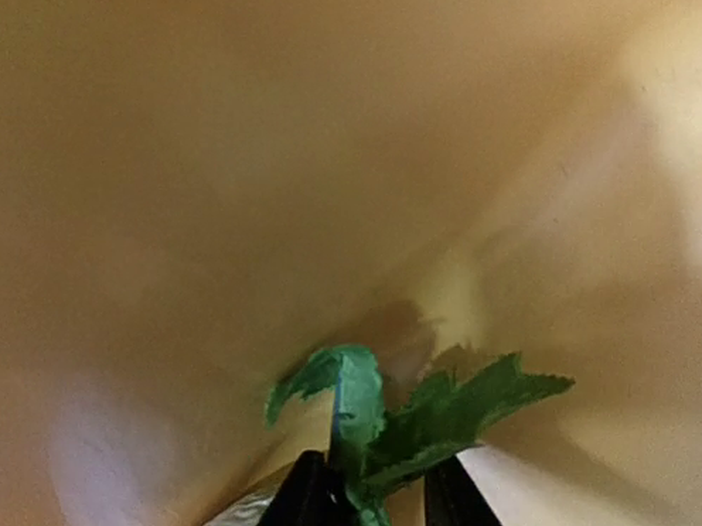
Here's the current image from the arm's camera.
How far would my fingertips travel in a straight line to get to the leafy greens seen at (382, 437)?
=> 1.0 centimetres
